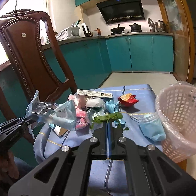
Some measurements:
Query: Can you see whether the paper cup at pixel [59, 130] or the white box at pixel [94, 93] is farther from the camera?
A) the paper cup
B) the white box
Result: B)
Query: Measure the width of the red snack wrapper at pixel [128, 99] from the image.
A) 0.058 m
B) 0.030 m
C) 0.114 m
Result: A)
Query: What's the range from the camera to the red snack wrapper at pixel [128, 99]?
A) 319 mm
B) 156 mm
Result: A)
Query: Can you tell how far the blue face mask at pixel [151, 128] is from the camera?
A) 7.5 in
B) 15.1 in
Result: A)
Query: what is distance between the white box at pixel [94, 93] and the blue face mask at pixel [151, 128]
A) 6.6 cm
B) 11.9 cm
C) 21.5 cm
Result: C)
